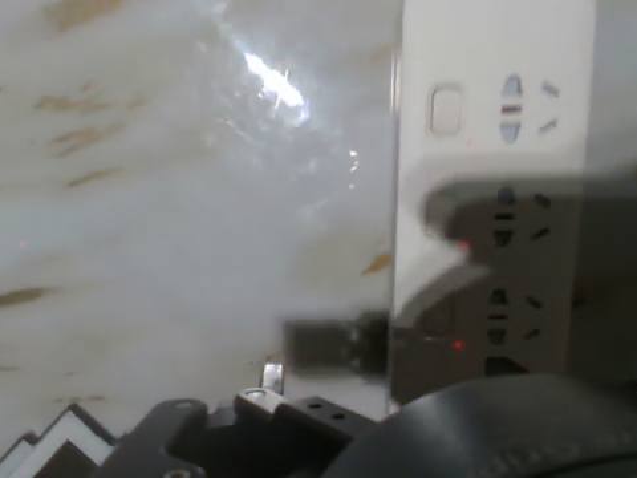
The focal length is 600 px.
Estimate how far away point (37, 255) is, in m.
0.302
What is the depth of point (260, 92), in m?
0.277
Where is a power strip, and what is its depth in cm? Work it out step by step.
Location: (494, 71)
Edge pixels: (398, 197), (577, 200)
Size in pixels = sqrt((577 - 398)^2 + (200 - 197)^2) = 179 px
Actual size ≈ 7.2 cm
Depth = focal length * actual size / size in pixels = 600 * 7.2 / 179 = 24.1 cm
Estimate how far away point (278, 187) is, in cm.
28.5
